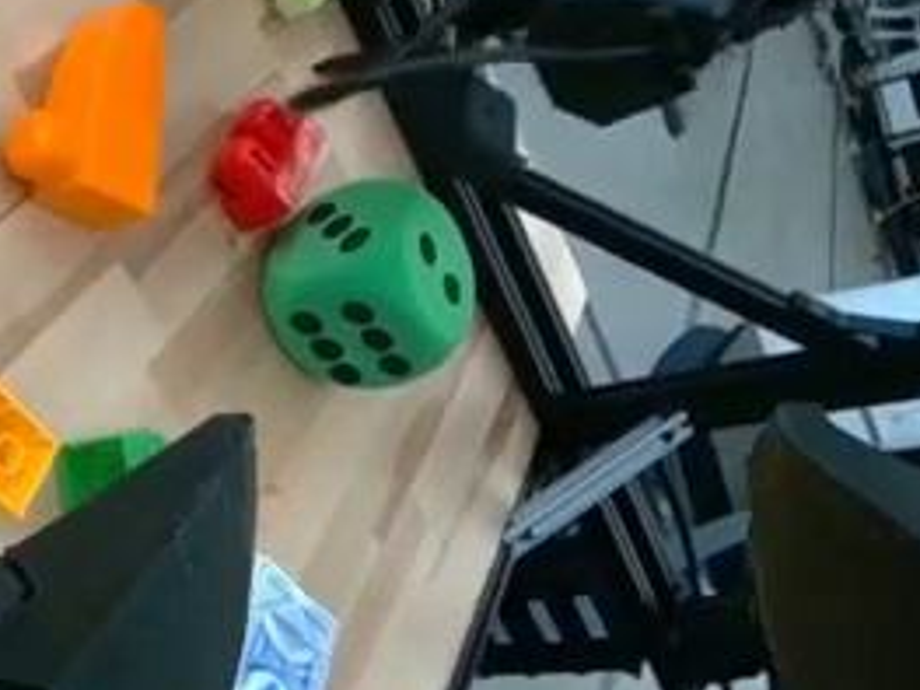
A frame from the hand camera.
From the camera's view, is the claim 'the green block at (82, 460) is not right of the green die at (369, 267)' mistaken?
=> No.
Which image direction, right or left, takes a centred tool away from the green block at (82, 460)?
=> Right.
